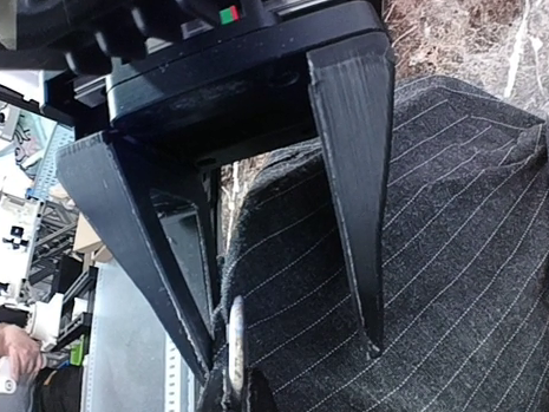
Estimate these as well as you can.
By my estimate, point (463, 250) is 139 mm from the camera.
The scene depth at the small silvery brooch @ (235, 345) is 93 mm.
Comparing point (44, 293) with point (496, 235), the object at greater depth is point (44, 293).
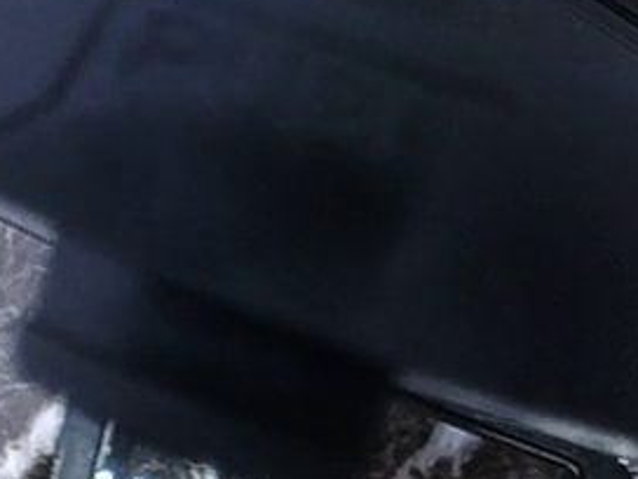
By my estimate, point (24, 174) is 106 mm from the camera.
The scene depth at point (514, 470) is 99 mm.
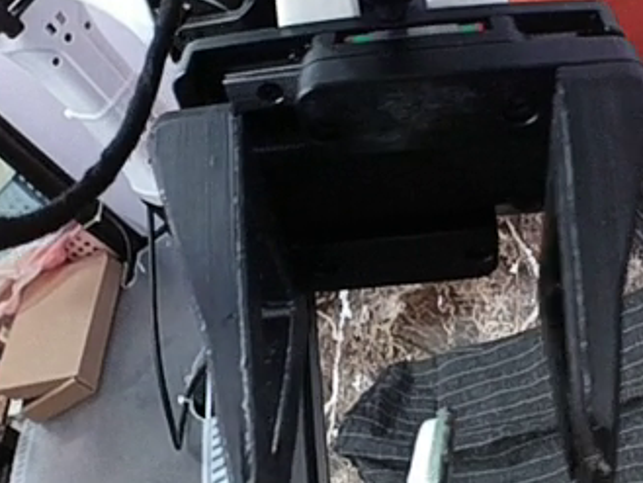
By my estimate, point (626, 427) is 327 mm from the camera.
The scene depth at point (335, 12) is 158 mm.
